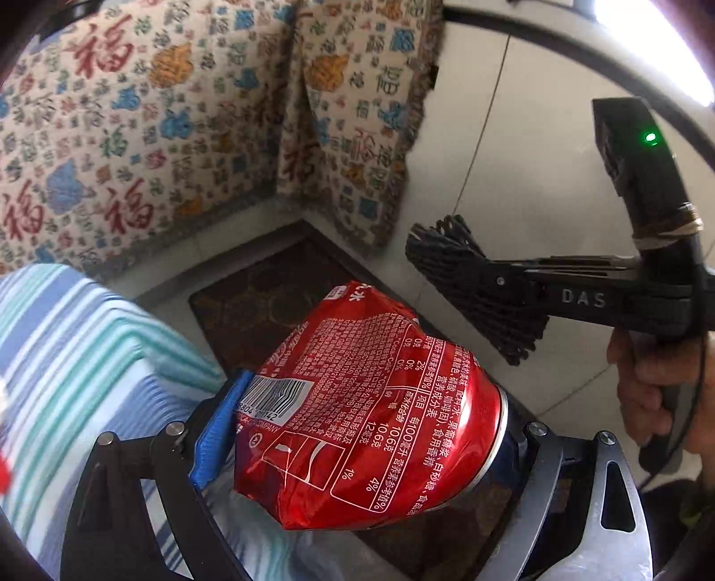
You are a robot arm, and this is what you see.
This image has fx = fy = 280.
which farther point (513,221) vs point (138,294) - point (138,294)
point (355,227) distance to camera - 62.6 centimetres
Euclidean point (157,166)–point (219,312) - 42.9 centimetres
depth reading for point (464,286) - 16.9 centimetres
